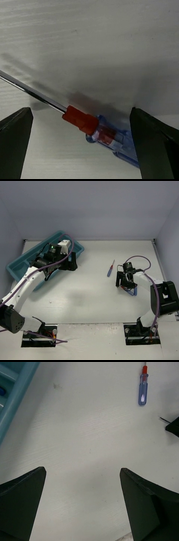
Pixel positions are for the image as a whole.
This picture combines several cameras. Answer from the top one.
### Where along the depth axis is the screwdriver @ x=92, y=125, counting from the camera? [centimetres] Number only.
13.8

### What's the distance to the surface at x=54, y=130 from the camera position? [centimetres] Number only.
16.0

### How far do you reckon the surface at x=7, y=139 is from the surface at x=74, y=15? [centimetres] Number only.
7.5

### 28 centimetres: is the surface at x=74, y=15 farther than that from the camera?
no

